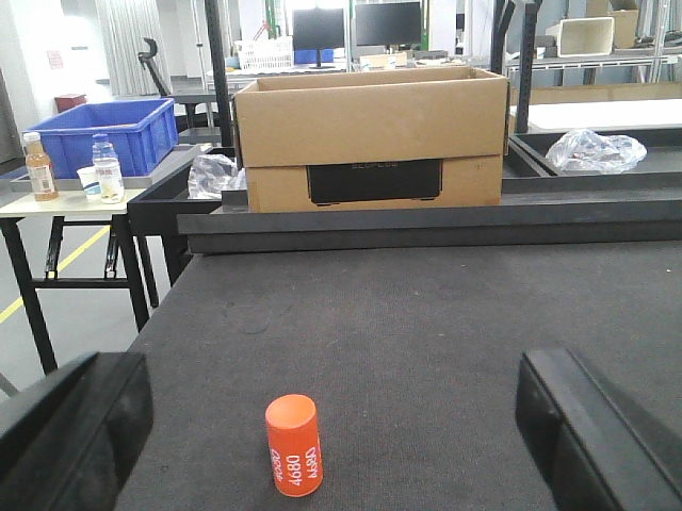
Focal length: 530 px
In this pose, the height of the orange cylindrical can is 3in.
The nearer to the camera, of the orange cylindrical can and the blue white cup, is the orange cylindrical can.
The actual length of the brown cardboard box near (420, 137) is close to 18in.
